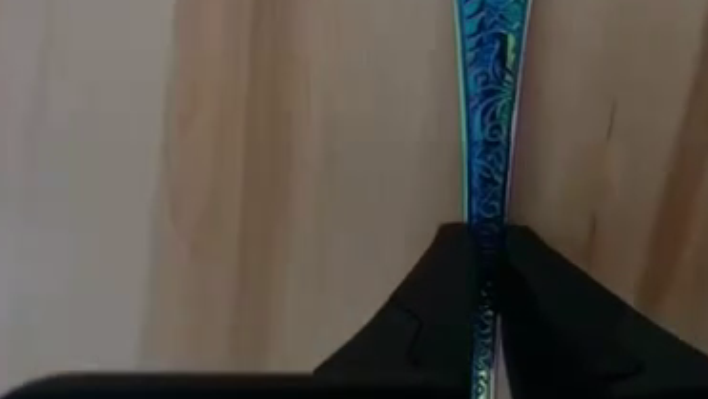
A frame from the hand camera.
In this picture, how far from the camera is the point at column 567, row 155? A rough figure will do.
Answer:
approx. 101 millimeters
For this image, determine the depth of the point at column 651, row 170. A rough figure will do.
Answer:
approx. 97 millimeters
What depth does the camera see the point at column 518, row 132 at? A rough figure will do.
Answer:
approx. 103 millimeters
